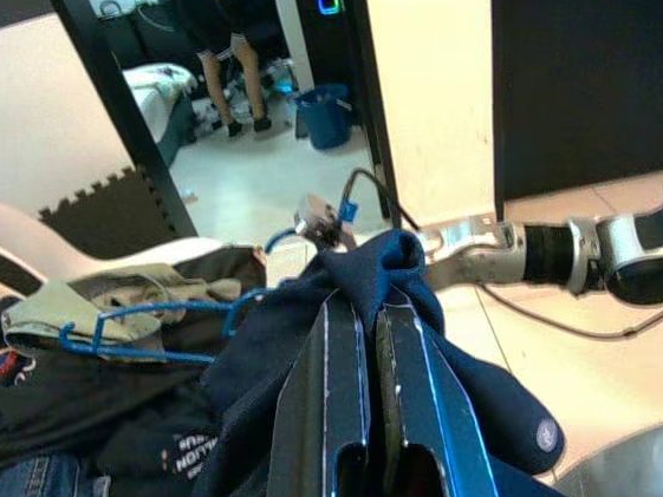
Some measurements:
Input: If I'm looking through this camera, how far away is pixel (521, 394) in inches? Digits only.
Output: 4.5
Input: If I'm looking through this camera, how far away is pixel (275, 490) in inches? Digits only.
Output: 2.5
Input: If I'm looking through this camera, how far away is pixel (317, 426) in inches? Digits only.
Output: 2.6
